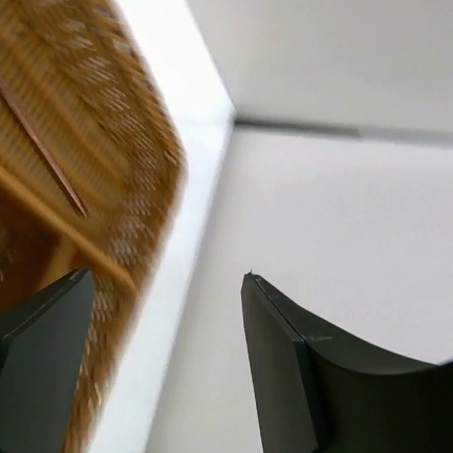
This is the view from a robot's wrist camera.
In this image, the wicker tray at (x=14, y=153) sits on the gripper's left.
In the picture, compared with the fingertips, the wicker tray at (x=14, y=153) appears higher.
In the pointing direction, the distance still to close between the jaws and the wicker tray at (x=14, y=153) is 129 millimetres.
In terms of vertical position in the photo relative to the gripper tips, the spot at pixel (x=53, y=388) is further down.
